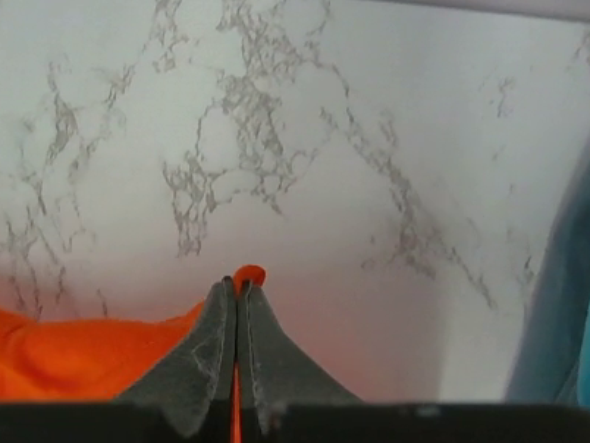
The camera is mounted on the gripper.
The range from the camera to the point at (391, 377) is 264 mm.
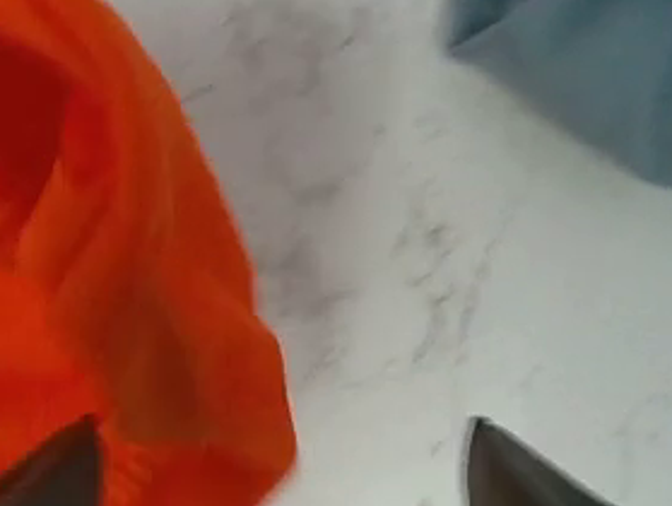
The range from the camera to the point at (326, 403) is 285 mm.
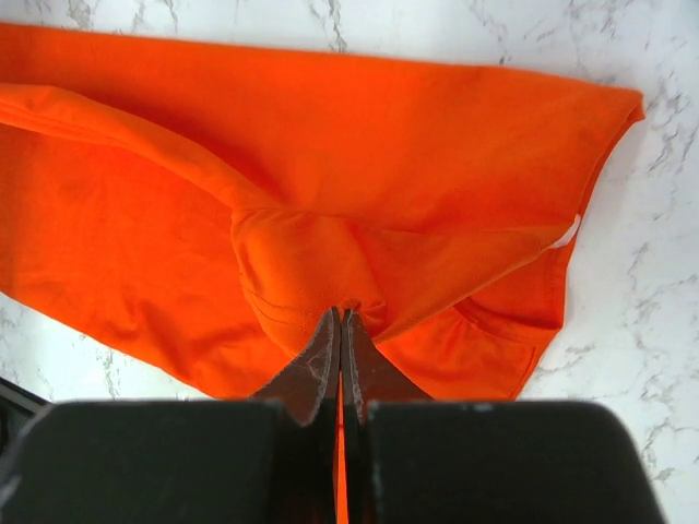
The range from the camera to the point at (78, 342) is 442 mm.
